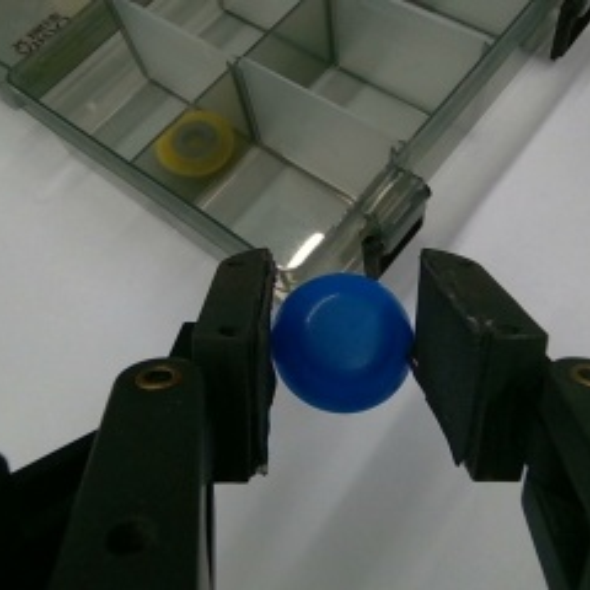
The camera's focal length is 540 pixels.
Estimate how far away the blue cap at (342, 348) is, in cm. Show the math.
Physical span ≈ 2.5 cm
Endpoints: (342, 274), (342, 411)
Span in pixels = 411 - 274 = 137 px
Depth = focal length × physical span / span in pixels = 540 × 2.5 / 137 = 9.9 cm
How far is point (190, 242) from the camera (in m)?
0.195
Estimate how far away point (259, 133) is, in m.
0.198
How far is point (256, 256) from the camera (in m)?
0.104
